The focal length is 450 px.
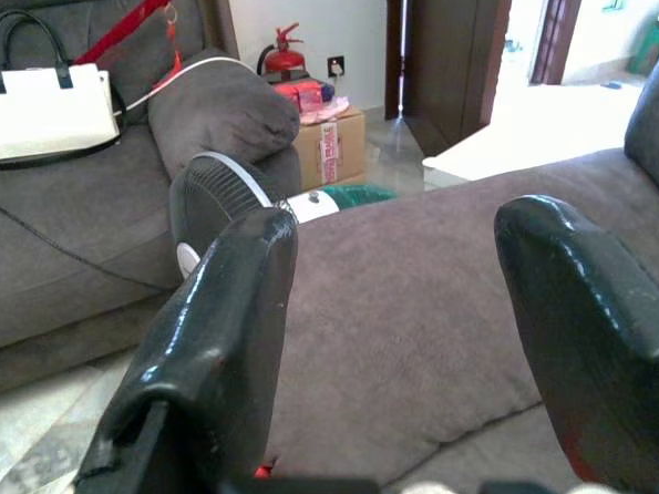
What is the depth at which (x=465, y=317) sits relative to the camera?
432 mm

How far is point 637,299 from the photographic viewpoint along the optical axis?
61 mm

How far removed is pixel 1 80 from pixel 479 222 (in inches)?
41.08

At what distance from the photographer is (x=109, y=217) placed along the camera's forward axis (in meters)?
0.855

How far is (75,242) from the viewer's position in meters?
0.833

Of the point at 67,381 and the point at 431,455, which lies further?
the point at 67,381

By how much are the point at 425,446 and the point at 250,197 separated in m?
0.393

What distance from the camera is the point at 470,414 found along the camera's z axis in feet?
1.386

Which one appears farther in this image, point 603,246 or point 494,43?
point 494,43

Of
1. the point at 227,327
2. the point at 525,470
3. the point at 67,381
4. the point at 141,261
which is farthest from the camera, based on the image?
the point at 67,381

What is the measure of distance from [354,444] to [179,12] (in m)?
1.175

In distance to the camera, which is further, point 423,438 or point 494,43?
point 494,43

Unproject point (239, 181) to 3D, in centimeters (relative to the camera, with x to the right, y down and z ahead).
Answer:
(-13.0, -9.6, 64.6)

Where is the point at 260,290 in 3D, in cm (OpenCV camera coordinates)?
(-1.0, 0.6, 6.8)

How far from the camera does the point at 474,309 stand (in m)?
0.437

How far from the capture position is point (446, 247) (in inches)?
18.47

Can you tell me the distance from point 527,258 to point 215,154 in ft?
2.175

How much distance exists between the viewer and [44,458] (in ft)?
2.977

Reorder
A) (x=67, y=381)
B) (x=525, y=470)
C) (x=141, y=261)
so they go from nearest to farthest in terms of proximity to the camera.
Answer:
(x=525, y=470) < (x=141, y=261) < (x=67, y=381)

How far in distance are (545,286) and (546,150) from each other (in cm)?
115.2

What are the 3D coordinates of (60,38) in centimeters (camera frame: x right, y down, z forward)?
(-65.4, -50.7, 108.5)

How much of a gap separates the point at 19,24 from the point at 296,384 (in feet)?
3.869

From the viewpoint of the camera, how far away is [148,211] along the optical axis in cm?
87.1
